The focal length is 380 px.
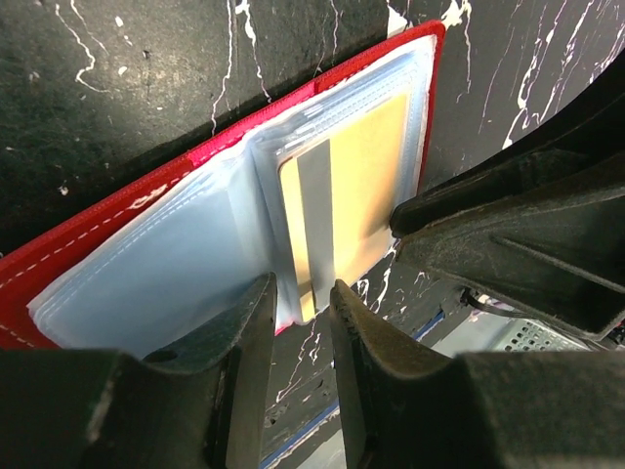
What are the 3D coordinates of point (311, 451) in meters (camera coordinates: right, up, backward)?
(0.004, -0.175, -0.311)

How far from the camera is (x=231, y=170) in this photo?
0.11 meters

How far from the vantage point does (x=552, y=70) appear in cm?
24.4

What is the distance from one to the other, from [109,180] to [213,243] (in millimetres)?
34

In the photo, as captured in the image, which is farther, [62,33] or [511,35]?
[511,35]

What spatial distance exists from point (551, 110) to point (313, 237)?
25.0 cm

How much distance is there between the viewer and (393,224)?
0.17 m

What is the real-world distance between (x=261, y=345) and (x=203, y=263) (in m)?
0.03

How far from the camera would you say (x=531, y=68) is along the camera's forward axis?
0.723 feet

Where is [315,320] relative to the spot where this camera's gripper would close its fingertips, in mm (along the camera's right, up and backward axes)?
(7, -24, -49)

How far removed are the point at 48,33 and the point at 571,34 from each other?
0.28 metres

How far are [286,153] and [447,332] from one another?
0.38m

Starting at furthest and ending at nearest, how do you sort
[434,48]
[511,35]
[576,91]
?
[576,91] → [511,35] → [434,48]

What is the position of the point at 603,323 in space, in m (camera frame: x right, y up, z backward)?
(0.111, -0.032, -0.141)

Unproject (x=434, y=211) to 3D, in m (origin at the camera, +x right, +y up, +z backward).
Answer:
(0.055, 0.011, -0.164)

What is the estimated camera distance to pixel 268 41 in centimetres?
10.0

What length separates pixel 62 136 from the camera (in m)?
0.08

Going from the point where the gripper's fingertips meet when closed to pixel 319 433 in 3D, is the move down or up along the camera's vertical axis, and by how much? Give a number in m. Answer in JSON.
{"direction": "down", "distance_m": 0.135}

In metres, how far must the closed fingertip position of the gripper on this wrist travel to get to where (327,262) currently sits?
0.01

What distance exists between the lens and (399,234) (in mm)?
172

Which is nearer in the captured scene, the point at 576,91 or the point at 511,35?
the point at 511,35

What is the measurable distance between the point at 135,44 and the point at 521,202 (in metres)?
0.13

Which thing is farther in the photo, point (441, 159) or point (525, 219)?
point (441, 159)

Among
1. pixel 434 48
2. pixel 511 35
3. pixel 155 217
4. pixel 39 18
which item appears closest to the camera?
pixel 39 18

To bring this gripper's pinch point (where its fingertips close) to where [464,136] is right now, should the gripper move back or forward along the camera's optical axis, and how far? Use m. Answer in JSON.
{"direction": "forward", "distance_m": 0.057}

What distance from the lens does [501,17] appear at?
170 mm

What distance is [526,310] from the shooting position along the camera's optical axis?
14.9cm
